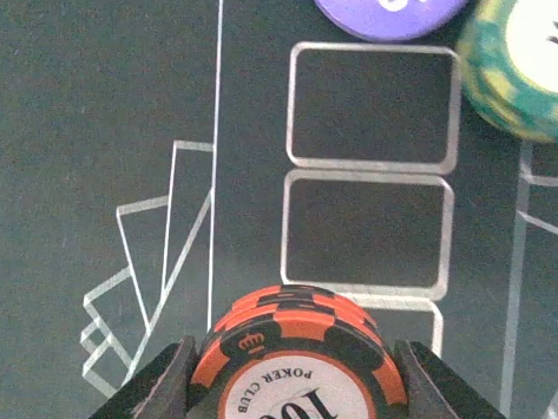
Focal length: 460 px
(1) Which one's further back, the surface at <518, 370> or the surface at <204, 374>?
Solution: surface at <518, 370>
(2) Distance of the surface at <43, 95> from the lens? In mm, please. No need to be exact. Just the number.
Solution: 133
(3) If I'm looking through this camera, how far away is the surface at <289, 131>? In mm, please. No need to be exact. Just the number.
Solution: 130
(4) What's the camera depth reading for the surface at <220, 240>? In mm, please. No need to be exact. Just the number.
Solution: 133
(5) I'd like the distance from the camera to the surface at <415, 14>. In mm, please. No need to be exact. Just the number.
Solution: 122
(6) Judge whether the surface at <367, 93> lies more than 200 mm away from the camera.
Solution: no
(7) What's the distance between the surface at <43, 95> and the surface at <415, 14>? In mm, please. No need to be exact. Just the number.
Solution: 107
